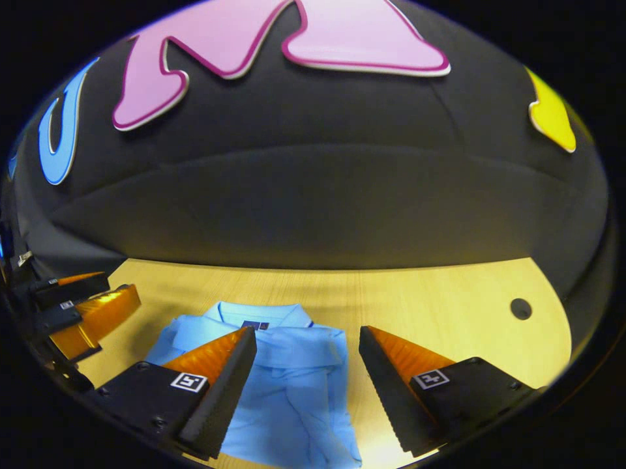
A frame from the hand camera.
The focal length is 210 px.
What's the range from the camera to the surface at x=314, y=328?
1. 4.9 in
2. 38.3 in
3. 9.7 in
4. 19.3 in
3. 9.7 in
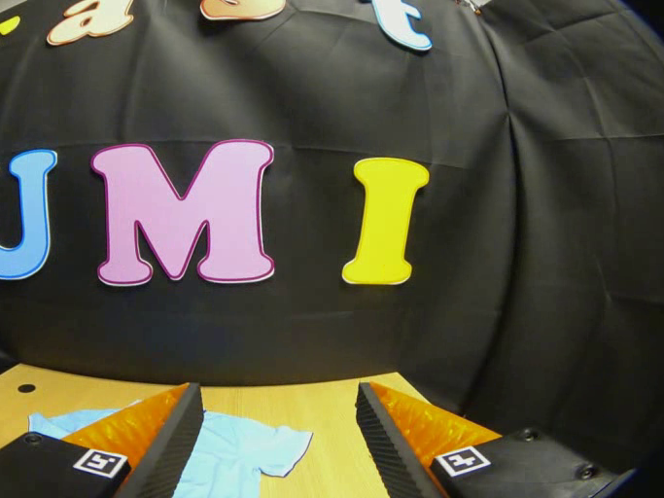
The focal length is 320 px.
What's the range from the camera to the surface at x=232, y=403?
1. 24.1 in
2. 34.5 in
1. 24.1 in
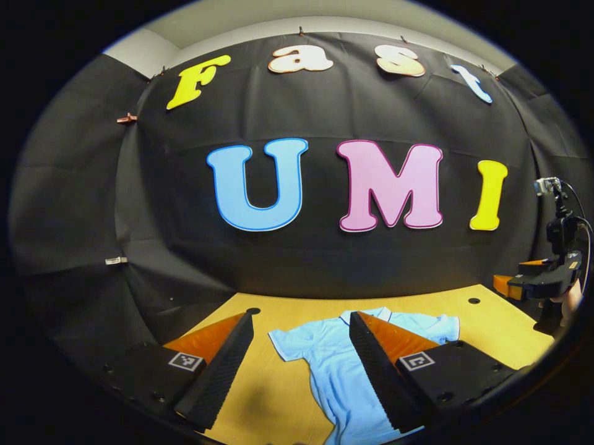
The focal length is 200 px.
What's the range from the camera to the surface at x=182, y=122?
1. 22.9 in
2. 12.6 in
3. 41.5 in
1. 22.9 in
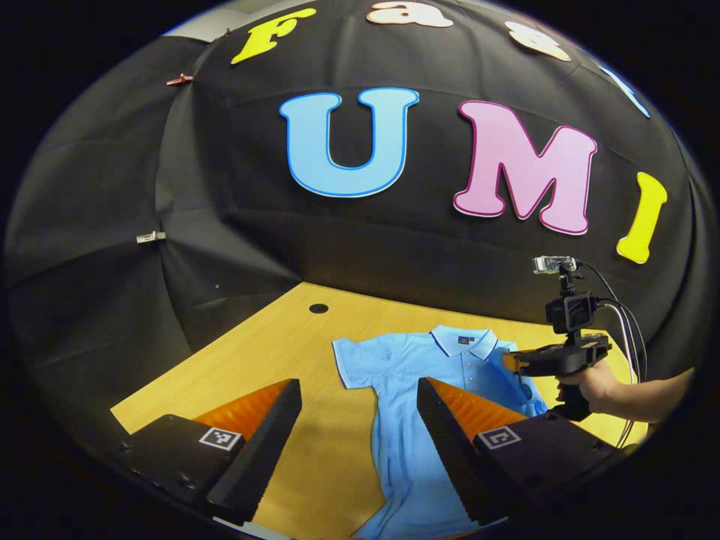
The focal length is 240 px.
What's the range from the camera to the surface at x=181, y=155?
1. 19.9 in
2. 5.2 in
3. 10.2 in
1. 19.9 in
